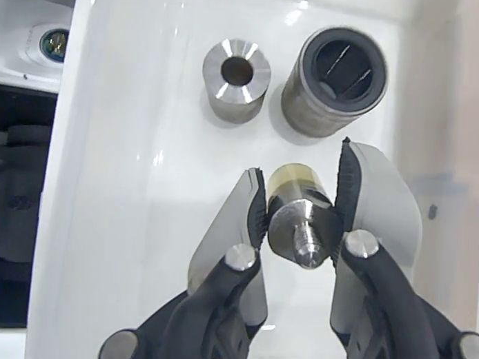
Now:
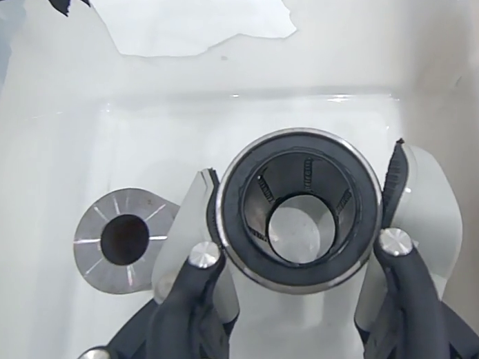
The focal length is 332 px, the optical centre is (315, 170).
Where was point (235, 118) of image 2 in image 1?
[286, 14]
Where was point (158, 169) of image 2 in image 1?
[225, 38]
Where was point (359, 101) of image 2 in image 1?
[373, 24]
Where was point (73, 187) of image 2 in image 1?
[160, 37]
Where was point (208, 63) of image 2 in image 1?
out of view
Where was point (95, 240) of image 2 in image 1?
[218, 67]
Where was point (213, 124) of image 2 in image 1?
[269, 15]
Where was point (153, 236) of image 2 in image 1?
[257, 72]
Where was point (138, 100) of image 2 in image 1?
out of view
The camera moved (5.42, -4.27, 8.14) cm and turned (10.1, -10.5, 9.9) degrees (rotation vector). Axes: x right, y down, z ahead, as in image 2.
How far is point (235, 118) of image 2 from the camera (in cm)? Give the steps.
Match in image 1: (286, 14)
Lens distortion: small
Corrected for the turn = (286, 14) rotated by (-10.1, 10.5, -9.9) degrees = (327, 83)
Parallax in x = 327 - 235 = 92 px
Pixels from centre = 327 - 315 = 12 px
Depth = (focal length × move right - pixels from centre × move ahead) / parallax = (332 × 5.42 - 12 × 8.14) / 92 = (1799.44 - 97.68) / 92 = 1701.76 / 92 = 18.5 cm
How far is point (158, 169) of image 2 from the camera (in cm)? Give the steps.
Match in image 1: (225, 38)
Lens distortion: small
Corrected for the turn = (225, 38) rotated by (-10.1, 10.5, -9.9) degrees = (276, 116)
Parallax in x = 276 - 158 = 118 px
Pixels from centre = 276 - 315 = -39 px
Depth = (focal length × move right - pixels from centre × move ahead) / parallax = (332 × 5.42 - (-39) × 8.14) / 118 = (1799.44 - (-317.46)) / 118 = 2116.9 / 118 = 17.9 cm
